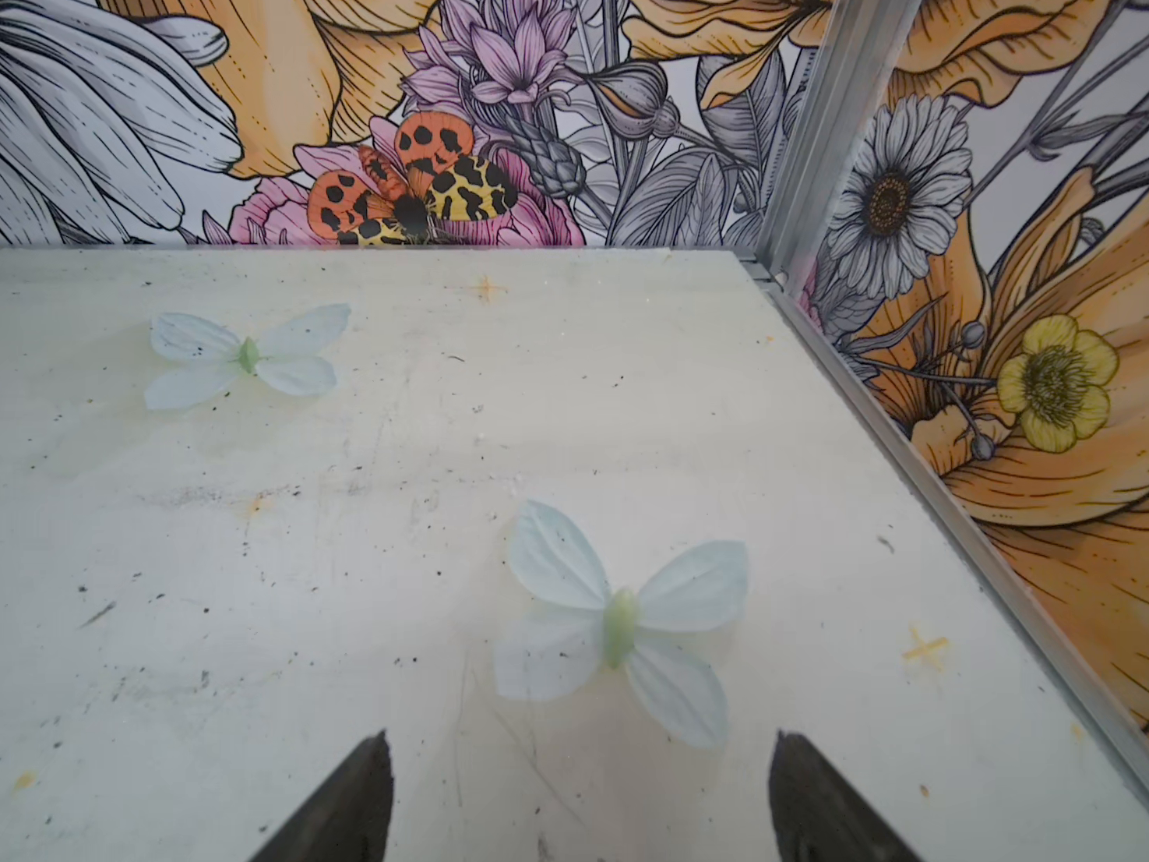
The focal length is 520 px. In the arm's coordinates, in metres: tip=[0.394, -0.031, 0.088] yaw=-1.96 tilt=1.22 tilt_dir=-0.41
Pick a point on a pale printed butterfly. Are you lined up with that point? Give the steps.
Pale printed butterfly: at (618, 620)
Going straight down, the gripper lands at: (554, 855)
Gap right in the image ≈ 0.022 m
Gap up in the image ≈ 0.072 m
Image right, in the arm's axes = (cos(yaw), sin(yaw)) = (cos(-1.96), sin(-1.96)) = (-0.379, -0.925)
Image up, in the arm's axes = (-sin(yaw), cos(yaw)) = (0.925, -0.379)
Move = gap right × image right + gap up × image up = 0.022 × (-0.379, -0.925) + 0.072 × (0.925, -0.379) = (0.058, -0.048) m
Target = tip + move = (0.394, -0.031) + (0.058, -0.048) = (0.452, -0.079) m
Distance to move = √(0.058² + (-0.048)²) = 0.075 m
Lined up (within 0.02 m)? 0.075 ≥ 0.02, so no
